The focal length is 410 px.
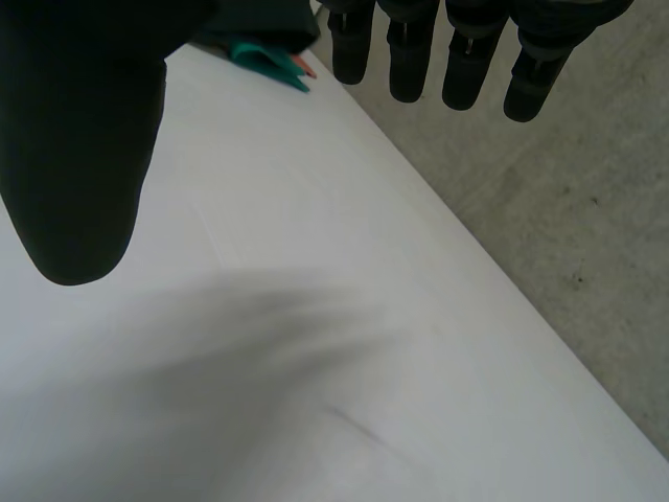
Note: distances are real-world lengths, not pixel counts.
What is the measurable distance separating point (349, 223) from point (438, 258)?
15.0 centimetres

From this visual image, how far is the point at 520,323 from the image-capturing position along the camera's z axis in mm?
538

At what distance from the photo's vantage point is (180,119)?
13.99 inches

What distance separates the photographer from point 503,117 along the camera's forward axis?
0.68 m

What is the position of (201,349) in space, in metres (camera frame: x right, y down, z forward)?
(-0.066, 0.052, 0.209)

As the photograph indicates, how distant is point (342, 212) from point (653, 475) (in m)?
0.47

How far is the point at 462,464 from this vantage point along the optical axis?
0.27 m

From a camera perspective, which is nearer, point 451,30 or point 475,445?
point 475,445

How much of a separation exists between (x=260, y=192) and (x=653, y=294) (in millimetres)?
545

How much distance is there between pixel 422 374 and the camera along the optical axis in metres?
0.31

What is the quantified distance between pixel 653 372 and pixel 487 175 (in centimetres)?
36.7

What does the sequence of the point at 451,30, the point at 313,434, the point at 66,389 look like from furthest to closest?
the point at 451,30 → the point at 313,434 → the point at 66,389

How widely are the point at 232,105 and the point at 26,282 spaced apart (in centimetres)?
31.5

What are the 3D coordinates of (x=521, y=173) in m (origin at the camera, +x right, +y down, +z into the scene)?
(0.306, -0.120, 0.661)

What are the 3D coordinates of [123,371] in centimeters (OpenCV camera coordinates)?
(-9.0, 5.4, 17.8)

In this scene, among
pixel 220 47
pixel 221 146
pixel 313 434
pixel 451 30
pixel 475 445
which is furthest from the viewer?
pixel 451 30

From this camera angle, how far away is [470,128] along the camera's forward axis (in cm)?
71.3

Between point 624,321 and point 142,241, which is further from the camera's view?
point 624,321

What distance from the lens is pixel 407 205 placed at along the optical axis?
577 millimetres

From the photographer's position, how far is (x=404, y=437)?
254 mm

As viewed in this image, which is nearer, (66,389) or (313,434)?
(66,389)

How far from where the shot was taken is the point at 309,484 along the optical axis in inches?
7.65

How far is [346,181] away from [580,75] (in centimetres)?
41.2
